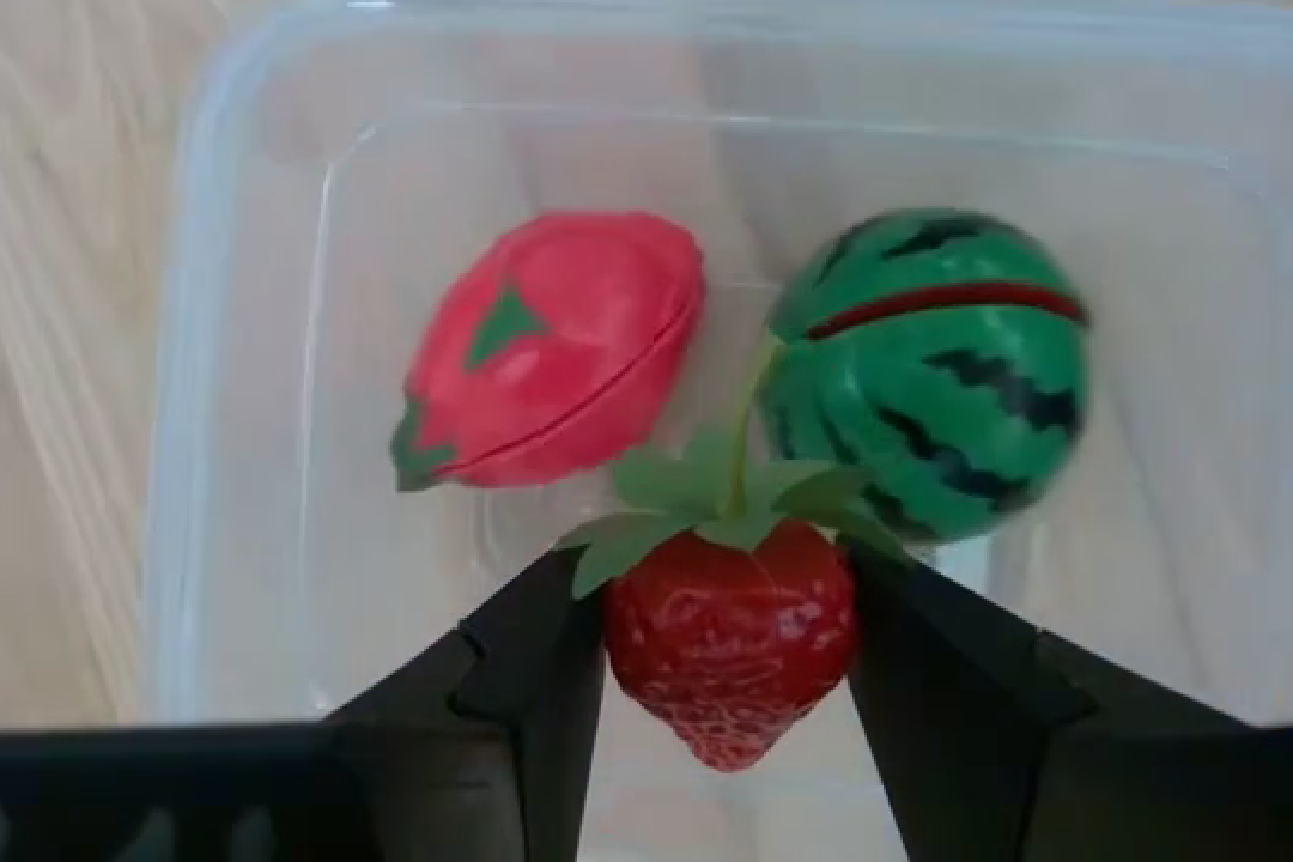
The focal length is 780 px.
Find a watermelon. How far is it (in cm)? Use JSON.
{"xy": [927, 386], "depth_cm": 13.3}
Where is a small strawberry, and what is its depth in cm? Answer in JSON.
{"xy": [731, 590], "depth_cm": 8.7}
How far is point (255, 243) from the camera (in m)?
0.196
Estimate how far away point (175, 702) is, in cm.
19.6
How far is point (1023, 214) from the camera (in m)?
0.186
